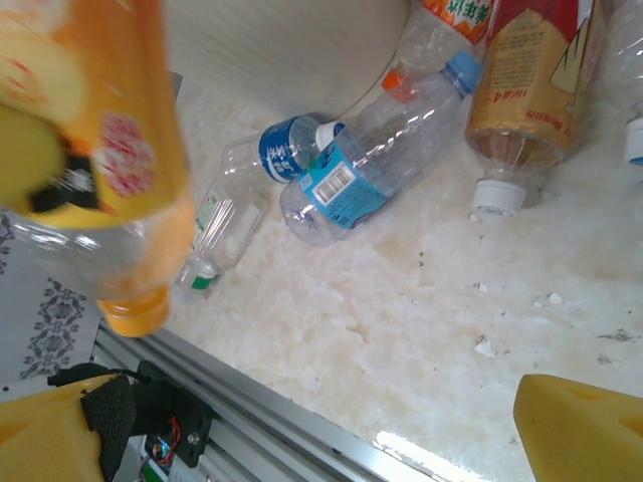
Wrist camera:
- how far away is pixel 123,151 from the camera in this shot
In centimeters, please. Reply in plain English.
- The z-distance from the camera to pixel 123,151 is 12.3cm.
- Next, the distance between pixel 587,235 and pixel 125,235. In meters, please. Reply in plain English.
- A straight line from pixel 587,235 to pixel 125,235 would be 0.265m long.
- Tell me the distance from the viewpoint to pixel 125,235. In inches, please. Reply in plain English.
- Looking through the camera, pixel 125,235 is about 5.4in away.
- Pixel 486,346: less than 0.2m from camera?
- no
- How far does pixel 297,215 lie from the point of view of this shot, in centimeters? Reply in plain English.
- The camera is separated from pixel 297,215 by 34.6cm.
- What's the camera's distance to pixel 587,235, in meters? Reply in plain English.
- From where the picture was taken, pixel 587,235 is about 0.252m away.
